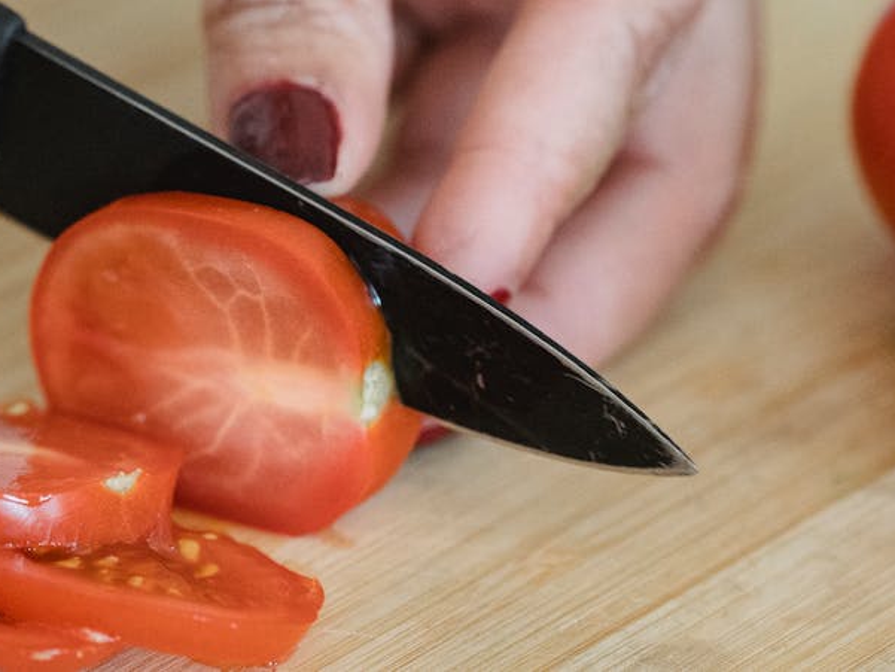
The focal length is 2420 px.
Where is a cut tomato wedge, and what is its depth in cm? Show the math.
Position in the image: (225, 352)
Edges: (58, 239), (395, 468)
Size in the image = sqrt((395 - 58)**2 + (468 - 239)**2) = 407 px
Physical size ~ 5.0 cm
Depth = focal length * physical size / size in the image = 2420 * 5.0 / 407 = 29.7 cm
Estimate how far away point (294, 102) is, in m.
0.307
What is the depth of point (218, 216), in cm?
28.9
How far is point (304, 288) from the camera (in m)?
0.287
